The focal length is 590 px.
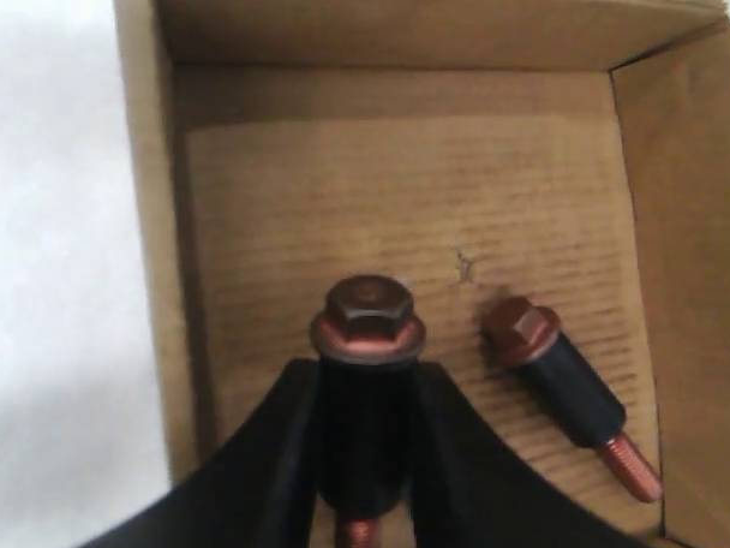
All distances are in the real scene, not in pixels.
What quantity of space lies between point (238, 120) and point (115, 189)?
3.2cm

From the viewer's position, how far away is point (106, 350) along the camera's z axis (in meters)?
0.128

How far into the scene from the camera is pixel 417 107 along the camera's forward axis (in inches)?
6.16

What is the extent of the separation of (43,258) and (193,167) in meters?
0.036

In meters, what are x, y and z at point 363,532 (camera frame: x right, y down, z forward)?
(0.000, 0.049, 0.116)

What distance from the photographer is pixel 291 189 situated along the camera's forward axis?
14.4 centimetres

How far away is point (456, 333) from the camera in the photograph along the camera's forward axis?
0.162 m

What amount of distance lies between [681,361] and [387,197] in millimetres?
99

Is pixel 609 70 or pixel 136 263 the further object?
pixel 609 70

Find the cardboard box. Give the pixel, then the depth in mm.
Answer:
(336, 185), 148 mm

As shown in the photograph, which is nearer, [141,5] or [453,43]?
[141,5]

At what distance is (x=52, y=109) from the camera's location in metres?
0.123

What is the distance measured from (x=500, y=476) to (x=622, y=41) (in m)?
0.128

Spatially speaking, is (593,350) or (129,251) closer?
(129,251)

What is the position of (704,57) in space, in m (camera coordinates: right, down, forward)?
(0.089, -0.057, 0.155)

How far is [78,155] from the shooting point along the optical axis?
0.125m

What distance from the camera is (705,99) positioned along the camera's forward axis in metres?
0.157

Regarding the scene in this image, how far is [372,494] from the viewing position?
0.111 meters
